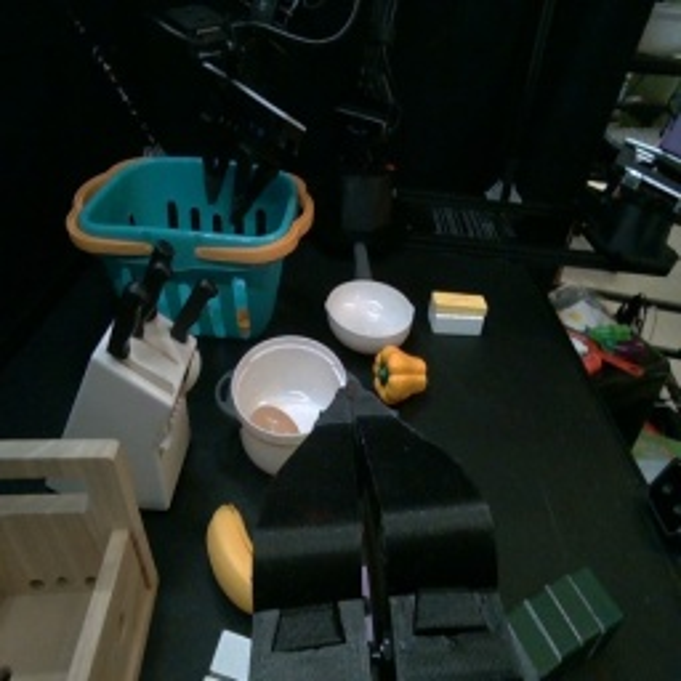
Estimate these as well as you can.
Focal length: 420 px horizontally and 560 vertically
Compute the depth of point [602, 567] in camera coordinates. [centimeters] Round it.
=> 36 cm.
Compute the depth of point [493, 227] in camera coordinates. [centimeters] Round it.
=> 77 cm.
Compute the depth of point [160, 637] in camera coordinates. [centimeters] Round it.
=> 30 cm.
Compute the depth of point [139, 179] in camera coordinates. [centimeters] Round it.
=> 51 cm.
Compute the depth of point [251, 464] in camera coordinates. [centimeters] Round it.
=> 40 cm.
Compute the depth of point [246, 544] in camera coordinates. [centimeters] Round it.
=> 32 cm.
